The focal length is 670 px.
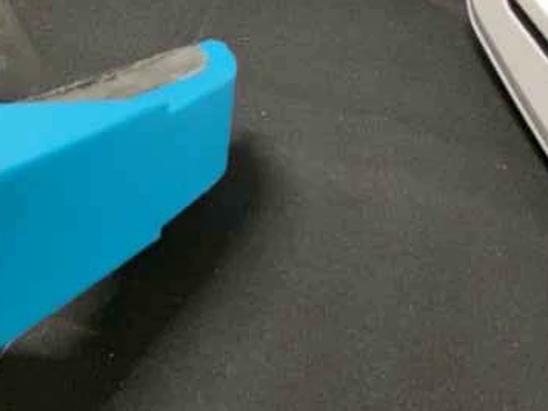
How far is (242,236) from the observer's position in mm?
178

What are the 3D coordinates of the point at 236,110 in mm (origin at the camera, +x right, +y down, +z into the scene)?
(-12, -30, 209)

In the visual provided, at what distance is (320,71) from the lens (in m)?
0.227

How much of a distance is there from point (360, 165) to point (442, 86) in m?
0.053

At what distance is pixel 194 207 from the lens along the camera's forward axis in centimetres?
18.1

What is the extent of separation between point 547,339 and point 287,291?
65 mm

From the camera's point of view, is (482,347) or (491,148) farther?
(491,148)

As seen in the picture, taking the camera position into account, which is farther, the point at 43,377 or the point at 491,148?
the point at 491,148

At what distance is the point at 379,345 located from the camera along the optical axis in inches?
6.44

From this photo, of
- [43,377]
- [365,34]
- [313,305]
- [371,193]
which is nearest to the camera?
[43,377]

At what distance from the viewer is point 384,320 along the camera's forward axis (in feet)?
0.552

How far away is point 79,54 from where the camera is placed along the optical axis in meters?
0.213

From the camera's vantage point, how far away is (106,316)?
0.514 feet

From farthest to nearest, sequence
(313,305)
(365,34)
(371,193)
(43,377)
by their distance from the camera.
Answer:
1. (365,34)
2. (371,193)
3. (313,305)
4. (43,377)

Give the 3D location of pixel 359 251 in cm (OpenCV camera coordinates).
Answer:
(2.3, 1.2, 18.1)

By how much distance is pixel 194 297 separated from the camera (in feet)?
0.537

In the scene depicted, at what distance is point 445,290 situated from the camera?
178 millimetres

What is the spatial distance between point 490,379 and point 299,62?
11.8 cm

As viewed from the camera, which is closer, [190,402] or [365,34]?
[190,402]

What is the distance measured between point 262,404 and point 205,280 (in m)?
0.033

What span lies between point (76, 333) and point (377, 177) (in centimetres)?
9.6

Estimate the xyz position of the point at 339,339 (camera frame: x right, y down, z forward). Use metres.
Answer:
(0.015, 0.032, 0.163)
